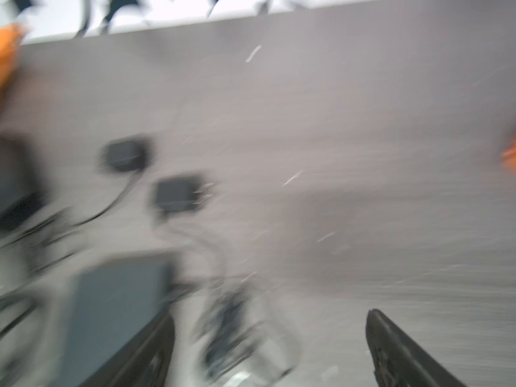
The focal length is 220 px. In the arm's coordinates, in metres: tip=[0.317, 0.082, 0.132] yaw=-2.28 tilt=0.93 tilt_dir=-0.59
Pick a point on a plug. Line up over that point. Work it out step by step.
Plug: pixel (126, 152)
Where the gripper would land: (289, 313)
Gap right in the image ≈ -0.193 m
Gap up in the image ≈ 0.169 m
Image right, in the arm's axes = (cos(yaw), sin(yaw)) = (cos(-2.28), sin(-2.28)) = (-0.651, -0.759)
Image up, in the arm's axes = (-sin(yaw), cos(yaw)) = (0.759, -0.651)
Move = gap right · image right + gap up · image up = -0.193 · (-0.651, -0.759) + 0.169 · (0.759, -0.651) = (0.254, 0.036) m
Target = tip + move = (0.317, 0.082) + (0.254, 0.036) = (0.571, 0.118) m
Length of the move = √(0.254² + 0.036²) = 0.257 m
Lined up before the move (within 0.02 m)? 0.257 ≥ 0.02, so no
